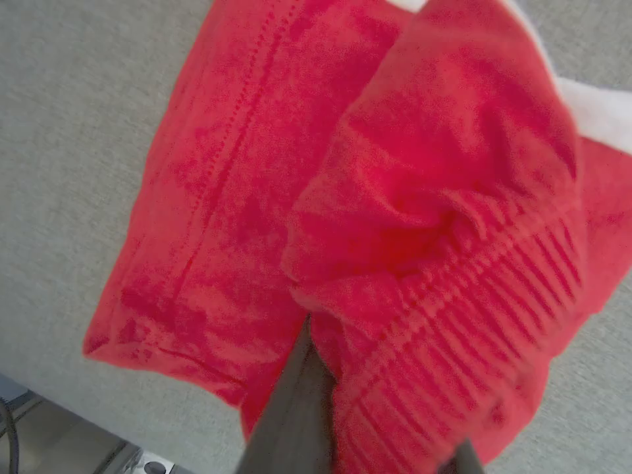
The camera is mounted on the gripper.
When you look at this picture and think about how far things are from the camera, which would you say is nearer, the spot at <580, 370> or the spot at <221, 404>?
The spot at <580, 370>.
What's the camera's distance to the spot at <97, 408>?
0.165 m.
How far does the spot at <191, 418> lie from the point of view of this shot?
0.155 m.
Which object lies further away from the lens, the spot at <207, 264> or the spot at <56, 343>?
The spot at <56, 343>.
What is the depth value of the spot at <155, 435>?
0.165 m.
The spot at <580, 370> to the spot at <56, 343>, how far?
0.228 m.
